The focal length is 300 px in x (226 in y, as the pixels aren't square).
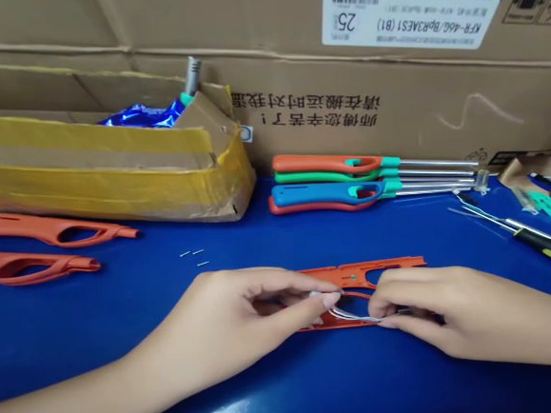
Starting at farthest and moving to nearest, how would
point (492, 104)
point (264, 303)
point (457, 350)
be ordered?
point (492, 104) > point (264, 303) > point (457, 350)

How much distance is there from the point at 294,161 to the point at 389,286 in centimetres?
22.9

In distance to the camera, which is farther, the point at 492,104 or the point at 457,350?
the point at 492,104

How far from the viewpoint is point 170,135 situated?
0.25 m

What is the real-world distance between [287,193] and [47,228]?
0.24 meters

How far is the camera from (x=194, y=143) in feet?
0.85

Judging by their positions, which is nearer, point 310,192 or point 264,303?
point 264,303

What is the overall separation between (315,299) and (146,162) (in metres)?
0.19

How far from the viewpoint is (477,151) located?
38.9 cm

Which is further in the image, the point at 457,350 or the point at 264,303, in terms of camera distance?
the point at 264,303

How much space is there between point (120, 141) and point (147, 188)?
56 millimetres

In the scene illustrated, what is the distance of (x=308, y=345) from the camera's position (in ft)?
0.71

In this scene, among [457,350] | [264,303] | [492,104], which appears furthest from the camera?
[492,104]

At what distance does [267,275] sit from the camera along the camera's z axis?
19.6cm

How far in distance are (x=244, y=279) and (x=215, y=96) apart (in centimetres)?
23.3

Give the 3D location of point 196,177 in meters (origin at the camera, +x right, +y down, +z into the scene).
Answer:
(-0.065, -0.030, 0.287)

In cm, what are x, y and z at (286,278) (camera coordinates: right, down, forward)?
(0.7, 6.5, 20.1)

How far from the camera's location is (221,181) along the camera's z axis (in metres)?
0.30

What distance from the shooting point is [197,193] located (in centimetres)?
30.4

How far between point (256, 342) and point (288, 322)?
0.03 m

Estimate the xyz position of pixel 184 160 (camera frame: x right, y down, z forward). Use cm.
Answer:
(-6.9, -4.6, 27.2)

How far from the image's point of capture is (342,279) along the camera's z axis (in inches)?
10.61

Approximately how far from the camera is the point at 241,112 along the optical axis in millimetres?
366
